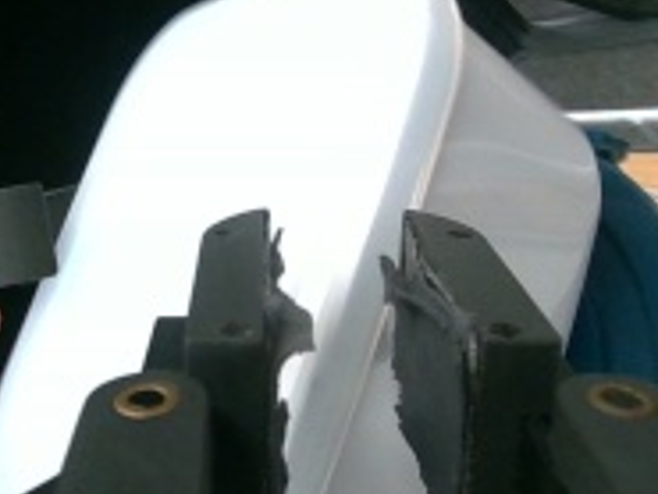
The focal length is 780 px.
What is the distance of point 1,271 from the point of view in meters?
0.184

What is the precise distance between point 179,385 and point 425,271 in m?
0.036

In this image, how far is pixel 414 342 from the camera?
3.75 inches

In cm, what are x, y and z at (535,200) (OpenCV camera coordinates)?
(4.2, -1.0, 16.3)

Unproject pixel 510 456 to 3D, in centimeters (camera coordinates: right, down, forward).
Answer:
(1.8, 2.1, 7.8)

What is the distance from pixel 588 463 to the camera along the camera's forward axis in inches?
2.52

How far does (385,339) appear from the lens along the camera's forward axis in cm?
12.0

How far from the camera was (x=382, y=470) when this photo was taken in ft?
0.410

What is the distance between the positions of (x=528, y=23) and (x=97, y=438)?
1798mm

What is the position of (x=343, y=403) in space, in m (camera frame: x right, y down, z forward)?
(0.002, 0.024, 0.118)

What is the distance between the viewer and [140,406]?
0.070m

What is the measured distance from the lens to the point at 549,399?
0.077 meters

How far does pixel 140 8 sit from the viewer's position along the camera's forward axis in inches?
49.96

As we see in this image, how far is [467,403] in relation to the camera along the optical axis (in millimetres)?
77
